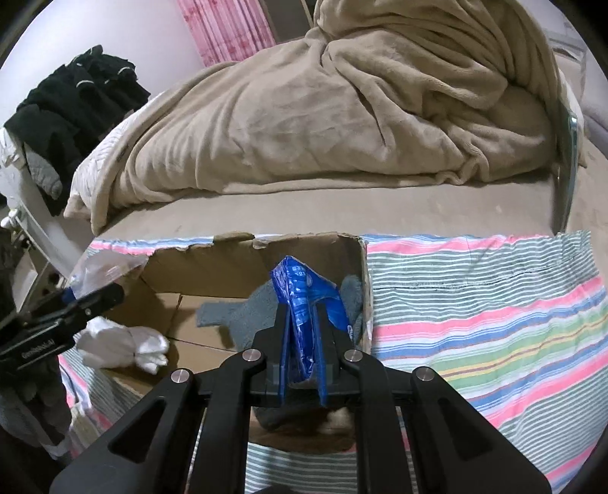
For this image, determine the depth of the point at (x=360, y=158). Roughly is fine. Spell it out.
twenty-nine centimetres
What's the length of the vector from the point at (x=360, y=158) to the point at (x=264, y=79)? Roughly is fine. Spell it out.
twenty-two centimetres
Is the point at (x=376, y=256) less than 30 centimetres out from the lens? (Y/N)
Y
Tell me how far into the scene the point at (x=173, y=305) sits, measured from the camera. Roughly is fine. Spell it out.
twenty-two centimetres
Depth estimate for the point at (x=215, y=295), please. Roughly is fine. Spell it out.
twenty-two centimetres
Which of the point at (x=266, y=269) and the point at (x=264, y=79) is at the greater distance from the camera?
the point at (x=264, y=79)
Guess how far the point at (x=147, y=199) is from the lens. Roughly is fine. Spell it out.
forty-six centimetres
